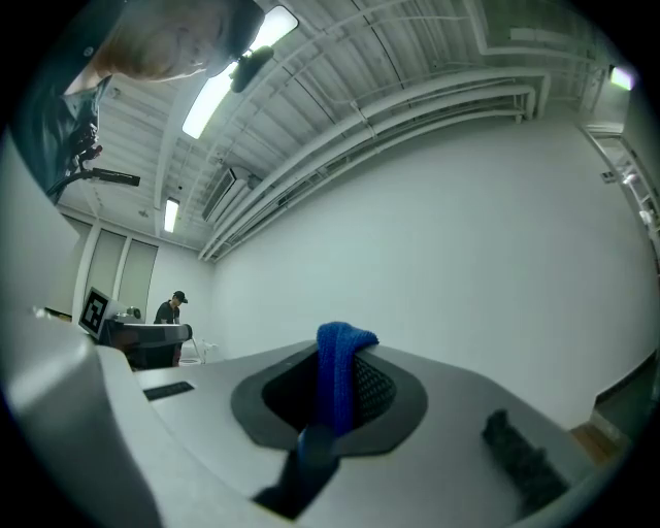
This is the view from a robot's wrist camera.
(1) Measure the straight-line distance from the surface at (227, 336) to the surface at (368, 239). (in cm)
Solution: 275.6 centimetres
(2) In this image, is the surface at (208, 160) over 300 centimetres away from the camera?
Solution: no
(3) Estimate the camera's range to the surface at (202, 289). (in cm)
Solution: 298.8 centimetres
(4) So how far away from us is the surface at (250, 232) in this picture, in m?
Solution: 2.303 metres
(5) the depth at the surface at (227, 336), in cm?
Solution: 224.3 centimetres
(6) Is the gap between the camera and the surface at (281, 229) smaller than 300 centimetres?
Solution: yes
